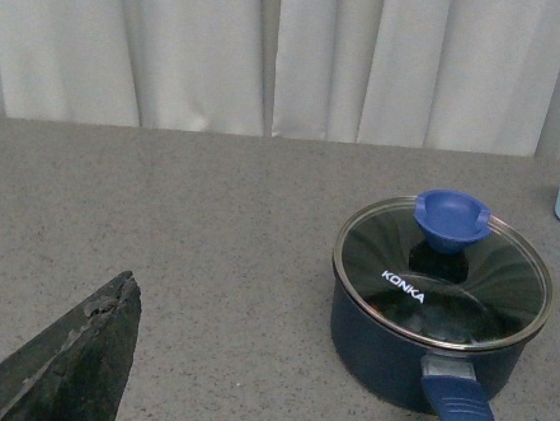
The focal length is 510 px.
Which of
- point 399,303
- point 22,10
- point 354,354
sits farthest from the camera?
point 22,10

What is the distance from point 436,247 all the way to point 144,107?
517mm

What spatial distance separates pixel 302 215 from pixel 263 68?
0.761 feet

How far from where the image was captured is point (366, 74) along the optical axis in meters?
0.682

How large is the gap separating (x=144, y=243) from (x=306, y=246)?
6.68 inches

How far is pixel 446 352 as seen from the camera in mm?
325

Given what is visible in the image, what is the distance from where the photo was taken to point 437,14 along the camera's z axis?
2.000 feet

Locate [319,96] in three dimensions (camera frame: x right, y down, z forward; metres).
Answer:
(0.055, -0.158, 0.695)

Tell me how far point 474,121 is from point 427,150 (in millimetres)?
76

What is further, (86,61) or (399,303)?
(86,61)

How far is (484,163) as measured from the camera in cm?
70.5

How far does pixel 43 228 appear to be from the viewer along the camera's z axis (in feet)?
1.803

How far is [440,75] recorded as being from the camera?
67.8cm

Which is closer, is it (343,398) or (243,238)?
(343,398)

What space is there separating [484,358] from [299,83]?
45.2 cm

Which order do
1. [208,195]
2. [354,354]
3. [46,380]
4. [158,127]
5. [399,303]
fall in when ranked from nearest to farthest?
[46,380] → [399,303] → [354,354] → [208,195] → [158,127]

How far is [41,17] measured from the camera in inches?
26.25

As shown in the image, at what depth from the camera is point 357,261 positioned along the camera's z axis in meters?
0.394

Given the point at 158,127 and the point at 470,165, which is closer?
the point at 470,165

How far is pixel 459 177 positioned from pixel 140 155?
0.428 m

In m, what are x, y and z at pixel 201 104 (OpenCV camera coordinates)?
(-0.112, -0.151, 0.726)

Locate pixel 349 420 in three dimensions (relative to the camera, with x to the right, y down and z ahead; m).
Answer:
(0.052, 0.155, 0.375)

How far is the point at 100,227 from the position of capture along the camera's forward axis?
21.81 inches
